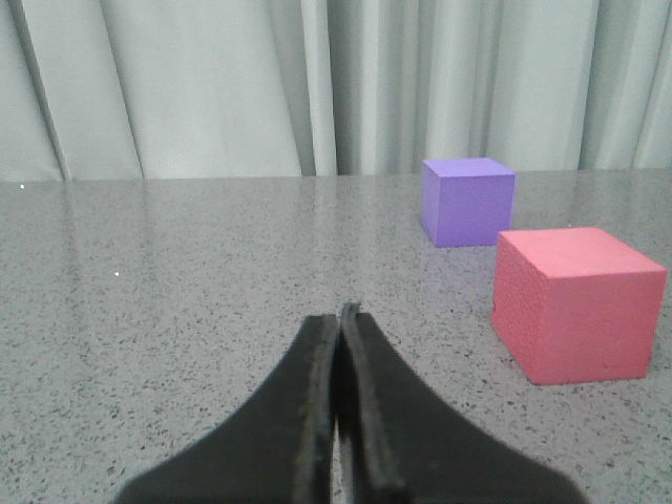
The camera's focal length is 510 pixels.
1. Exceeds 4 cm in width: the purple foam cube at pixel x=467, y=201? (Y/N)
Y
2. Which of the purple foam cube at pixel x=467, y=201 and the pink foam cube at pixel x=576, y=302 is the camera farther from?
the purple foam cube
